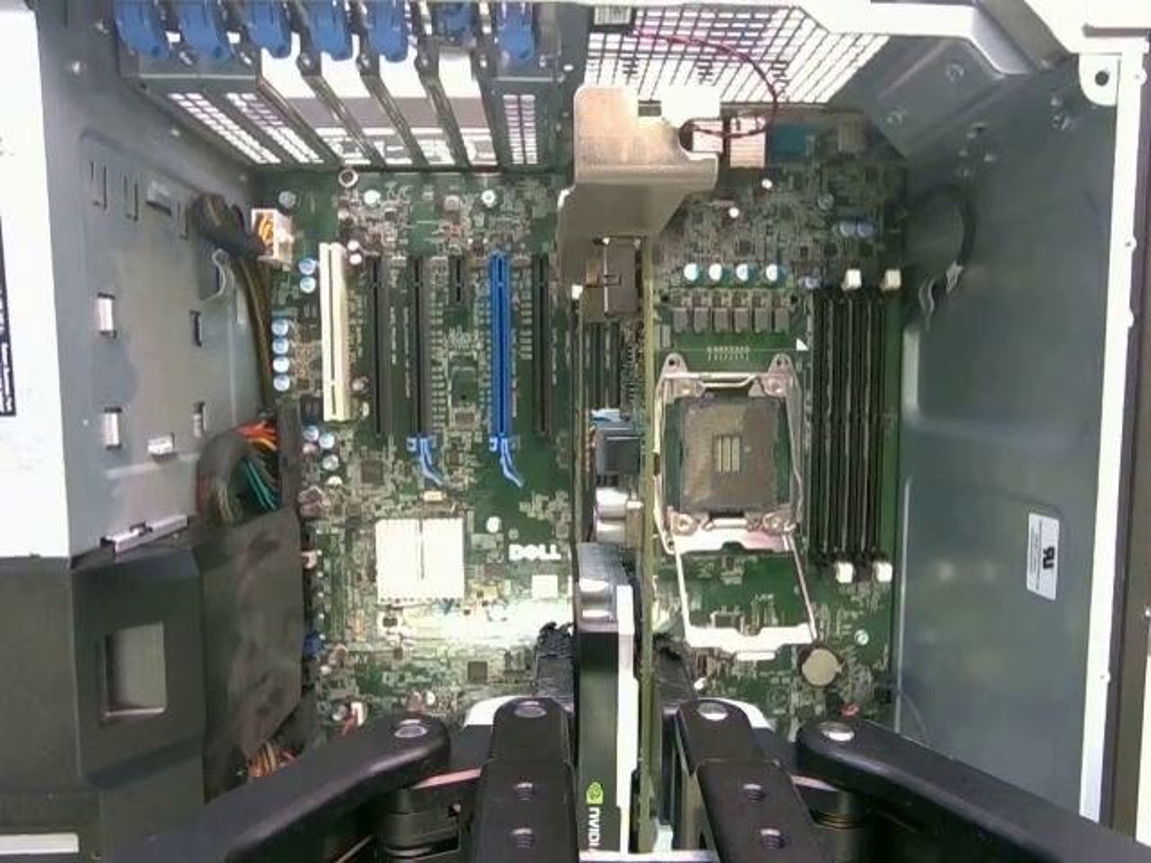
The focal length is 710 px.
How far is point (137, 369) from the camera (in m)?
0.254
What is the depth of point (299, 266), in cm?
34.9
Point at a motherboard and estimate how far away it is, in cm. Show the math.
Location: (457, 385)
Edge pixels: (303, 427), (893, 424)
Apparent size = sqrt((893 - 303)^2 + (427 - 424)^2) = 590 px
Real size: about 30.2 cm
Distance from the camera = focal length * real size / apparent size = 710 * 30.2 / 590 = 36.3 cm
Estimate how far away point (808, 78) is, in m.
0.292
